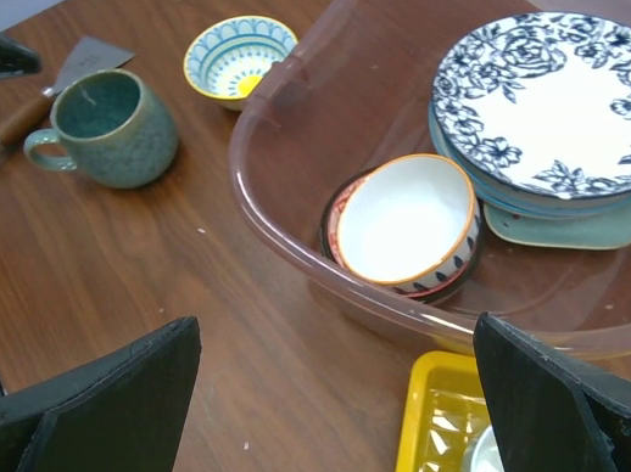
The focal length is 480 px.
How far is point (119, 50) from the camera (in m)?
0.603
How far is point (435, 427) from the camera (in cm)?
36.5
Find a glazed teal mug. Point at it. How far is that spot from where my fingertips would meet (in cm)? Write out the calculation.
Where the fingertips would meet: at (335, 326), depth ≈ 14.9 cm
Glazed teal mug: at (126, 158), depth ≈ 45.5 cm
Ahead = object depth - fingertip depth = 45.5 - 14.9 = 30.6 cm
Right of the fingertips ≈ -20.3 cm
Down from the fingertips ≈ -12.3 cm
Distance = √(ahead² + right² + down²) = √(30.6² + (-20.3)² + (-12.3)²) = 38.7 cm
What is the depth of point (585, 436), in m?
0.082
